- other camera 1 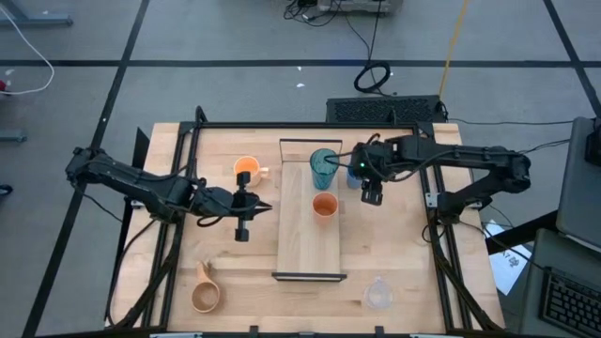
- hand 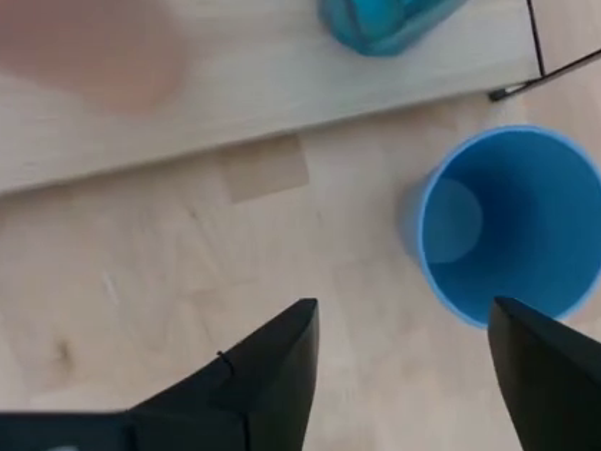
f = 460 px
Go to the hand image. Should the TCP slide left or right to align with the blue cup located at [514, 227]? right
